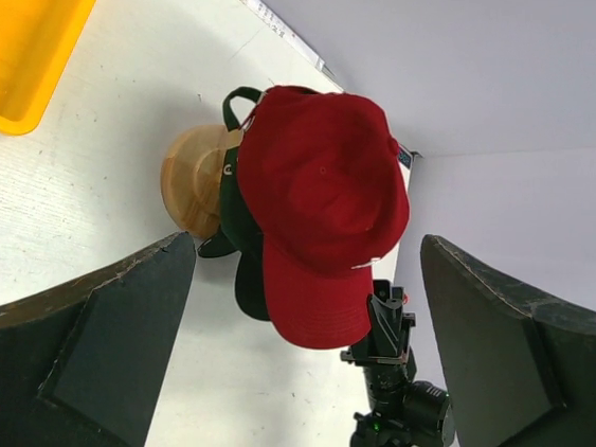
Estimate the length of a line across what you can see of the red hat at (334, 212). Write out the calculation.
Real size ≈ 13.7 cm
Edges: (260, 225), (407, 200)
Size in pixels = √((407 − 260)² + (225 − 200)²) = 149 px
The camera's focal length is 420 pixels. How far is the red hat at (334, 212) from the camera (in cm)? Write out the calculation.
Distance = focal length × real size / size in pixels = 420 × 13.7 / 149 = 38.6 cm
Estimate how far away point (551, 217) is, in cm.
84.7
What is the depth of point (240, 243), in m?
0.420
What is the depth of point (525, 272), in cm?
84.0
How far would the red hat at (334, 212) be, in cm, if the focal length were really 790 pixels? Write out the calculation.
Distance = focal length × real size / size in pixels = 790 × 13.7 / 149 = 72.6 cm
